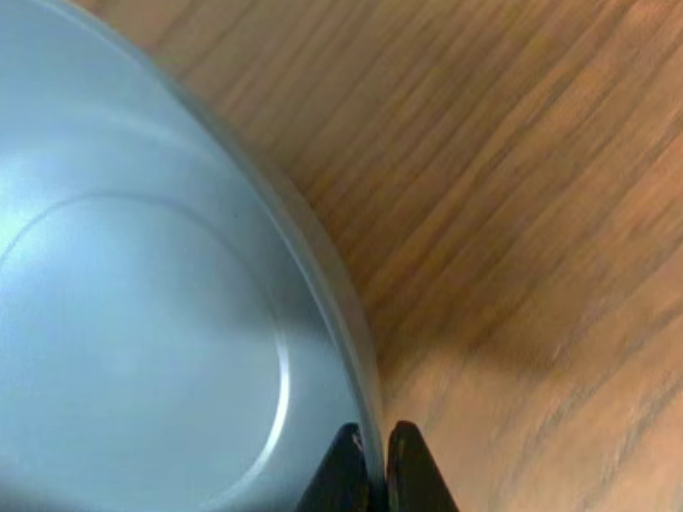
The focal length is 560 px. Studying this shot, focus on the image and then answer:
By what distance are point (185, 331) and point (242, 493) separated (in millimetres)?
42

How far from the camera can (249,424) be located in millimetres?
134

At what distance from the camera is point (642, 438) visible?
0.117 m

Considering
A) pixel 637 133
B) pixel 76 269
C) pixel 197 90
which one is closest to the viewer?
pixel 637 133

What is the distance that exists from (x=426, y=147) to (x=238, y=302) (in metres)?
0.059

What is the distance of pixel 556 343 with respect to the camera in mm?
124

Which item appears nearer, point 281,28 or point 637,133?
point 637,133

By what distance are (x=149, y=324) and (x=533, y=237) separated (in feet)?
0.307

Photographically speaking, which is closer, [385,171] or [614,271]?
[614,271]

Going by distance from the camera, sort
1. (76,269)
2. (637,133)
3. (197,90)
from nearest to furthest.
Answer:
(637,133)
(76,269)
(197,90)

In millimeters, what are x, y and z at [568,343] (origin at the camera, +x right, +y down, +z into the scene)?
(51, 20, 123)

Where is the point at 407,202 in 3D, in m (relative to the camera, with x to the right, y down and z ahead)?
(0.017, -0.013, 0.138)

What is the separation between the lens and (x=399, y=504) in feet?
0.223

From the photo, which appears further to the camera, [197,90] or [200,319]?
[197,90]

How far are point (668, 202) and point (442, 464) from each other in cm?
7.9

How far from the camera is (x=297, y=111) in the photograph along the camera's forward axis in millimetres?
151

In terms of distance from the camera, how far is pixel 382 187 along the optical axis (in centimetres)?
14.1

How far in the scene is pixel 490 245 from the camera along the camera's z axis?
130 millimetres

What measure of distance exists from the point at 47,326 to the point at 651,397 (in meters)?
0.142

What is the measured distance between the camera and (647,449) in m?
0.116

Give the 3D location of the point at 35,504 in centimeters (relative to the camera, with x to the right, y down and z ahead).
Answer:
(-7.7, 6.3, 14.4)

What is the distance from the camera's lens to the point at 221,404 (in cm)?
13.6
